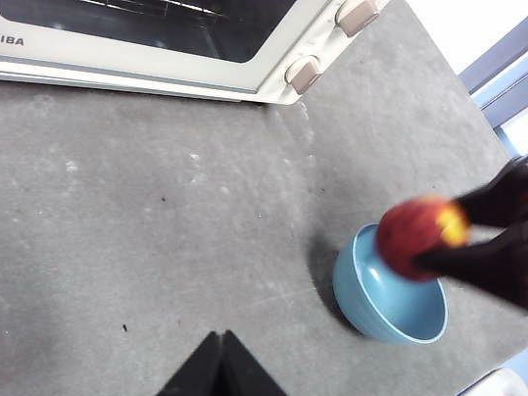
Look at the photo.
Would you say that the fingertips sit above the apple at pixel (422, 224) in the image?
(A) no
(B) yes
(A)
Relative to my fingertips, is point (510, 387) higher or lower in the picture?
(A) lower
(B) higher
(A)
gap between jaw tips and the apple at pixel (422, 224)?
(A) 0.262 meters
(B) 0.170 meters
(A)
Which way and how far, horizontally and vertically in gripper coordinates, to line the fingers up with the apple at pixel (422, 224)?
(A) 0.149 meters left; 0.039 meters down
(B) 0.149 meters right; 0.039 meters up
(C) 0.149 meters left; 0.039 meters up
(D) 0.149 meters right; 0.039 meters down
(D)
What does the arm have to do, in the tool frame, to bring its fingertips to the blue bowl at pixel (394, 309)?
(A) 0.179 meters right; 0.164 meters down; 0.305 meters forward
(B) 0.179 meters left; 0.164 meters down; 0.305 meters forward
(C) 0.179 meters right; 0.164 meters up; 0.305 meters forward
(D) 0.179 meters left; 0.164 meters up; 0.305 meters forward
(A)
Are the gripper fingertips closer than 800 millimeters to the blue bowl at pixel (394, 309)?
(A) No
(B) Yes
(B)
